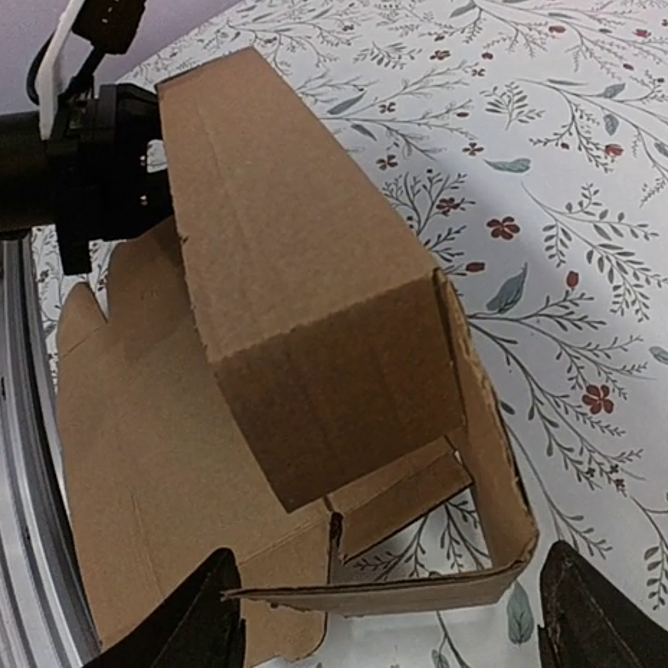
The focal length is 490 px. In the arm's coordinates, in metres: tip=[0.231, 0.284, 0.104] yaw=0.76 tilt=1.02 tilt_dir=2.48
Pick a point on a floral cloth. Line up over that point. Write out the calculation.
Floral cloth: at (609, 153)
Going straight down, the gripper lands at: (448, 582)
Gap right in the image: about 0.120 m
Gap up in the image: about 0.218 m
Image right, in the arm's axes = (cos(yaw), sin(yaw)) = (cos(0.76), sin(0.76)) = (0.725, 0.689)
Image up, in the arm's axes = (-sin(yaw), cos(yaw)) = (-0.689, 0.725)
Move = gap right * image right + gap up * image up = 0.120 * (0.725, 0.689) + 0.218 * (-0.689, 0.725) = (-0.063, 0.241) m
Goal = tip + move = (0.231, 0.284) + (-0.063, 0.241) = (0.168, 0.525) m
Distance to move = sqrt((-0.063)^2 + 0.241^2) = 0.249 m
Already lined up (within 0.02 m)? 0.249 >= 0.02, so no
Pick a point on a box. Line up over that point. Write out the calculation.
Box: at (182, 472)
Going straight down, the gripper lands at: (448, 582)
Gap right in the image: about -0.114 m
Gap up in the image: about 0.047 m
Image right, in the arm's axes = (cos(yaw), sin(yaw)) = (cos(0.76), sin(0.76)) = (0.725, 0.689)
Image up, in the arm's axes = (-sin(yaw), cos(yaw)) = (-0.689, 0.725)
Move = gap right * image right + gap up * image up = -0.114 * (0.725, 0.689) + 0.047 * (-0.689, 0.725) = (-0.115, -0.044) m
Goal = tip + move = (0.231, 0.284) + (-0.115, -0.044) = (0.116, 0.240) m
Distance to move = sqrt((-0.115)^2 + (-0.044)^2) = 0.123 m
Already lined up (within 0.02 m)? 0.123 >= 0.02, so no
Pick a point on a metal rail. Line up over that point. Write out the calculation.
Metal rail: at (15, 602)
Going straight down, the gripper lands at: (448, 582)
Gap right in the image: about -0.254 m
Gap up in the image: about -0.035 m
Image right, in the arm's axes = (cos(yaw), sin(yaw)) = (cos(0.76), sin(0.76)) = (0.725, 0.689)
Image up, in the arm's axes = (-sin(yaw), cos(yaw)) = (-0.689, 0.725)
Move = gap right * image right + gap up * image up = -0.254 * (0.725, 0.689) + (-0.035) * (-0.689, 0.725) = (-0.160, -0.200) m
Goal = tip + move = (0.231, 0.284) + (-0.160, -0.200) = (0.071, 0.084) m
Distance to move = sqrt((-0.160)^2 + (-0.200)^2) = 0.256 m
Already lined up (within 0.02 m)? 0.256 >= 0.02, so no
